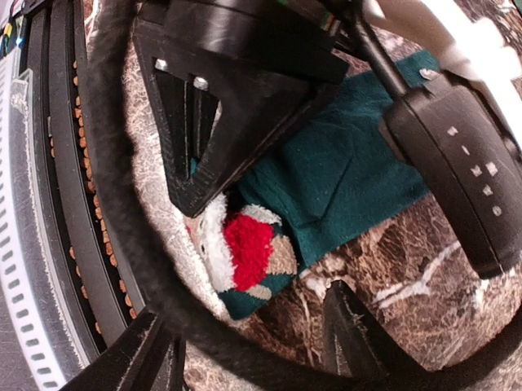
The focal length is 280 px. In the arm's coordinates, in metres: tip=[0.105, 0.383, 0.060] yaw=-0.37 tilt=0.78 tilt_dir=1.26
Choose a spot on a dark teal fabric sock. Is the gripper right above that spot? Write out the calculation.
Dark teal fabric sock: pixel (334, 182)
Where the gripper would land: (260, 285)
Offset right in the image ≈ 0.032 m
Offset up in the image ≈ 0.042 m
Image right, in the arm's axes = (cos(yaw), sin(yaw)) = (cos(-0.37), sin(-0.37)) = (0.932, -0.362)
Image up, in the arm's axes = (-sin(yaw), cos(yaw)) = (0.362, 0.932)
Move = offset right · image right + offset up · image up = 0.032 · (0.932, -0.362) + 0.042 · (0.362, 0.932) = (0.045, 0.028) m
New position = tip + move = (0.105, 0.383) + (0.045, 0.028) = (0.150, 0.411) m
Length of the move = √(0.045² + 0.028²) = 0.053 m
Lined up (within 0.02 m)? 0.053 ≥ 0.02, so no
